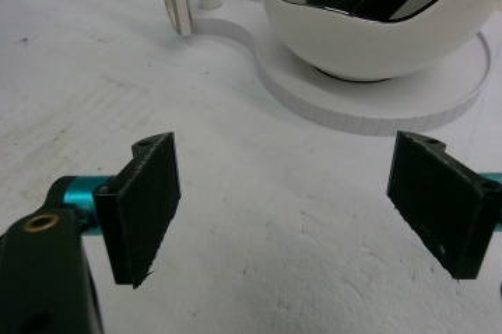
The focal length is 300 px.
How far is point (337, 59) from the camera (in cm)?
16.6
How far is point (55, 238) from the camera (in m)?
0.064
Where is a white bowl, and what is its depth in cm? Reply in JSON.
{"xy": [361, 49], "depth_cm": 15.1}
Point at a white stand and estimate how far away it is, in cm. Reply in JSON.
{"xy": [413, 102], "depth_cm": 18.4}
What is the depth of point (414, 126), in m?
0.182
